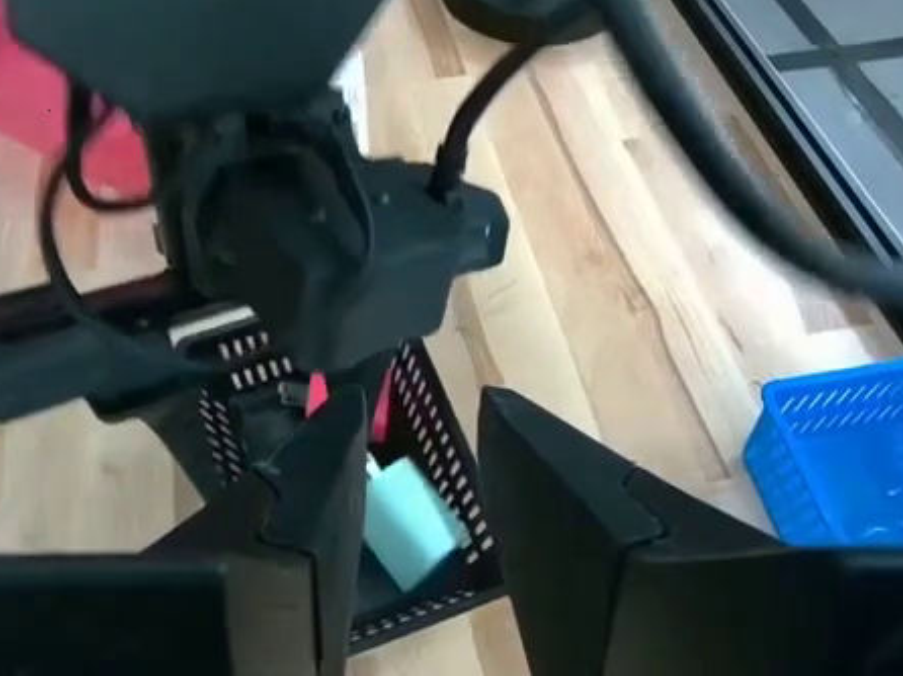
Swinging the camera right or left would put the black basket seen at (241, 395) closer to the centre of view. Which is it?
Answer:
left
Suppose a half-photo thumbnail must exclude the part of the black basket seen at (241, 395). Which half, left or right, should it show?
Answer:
right
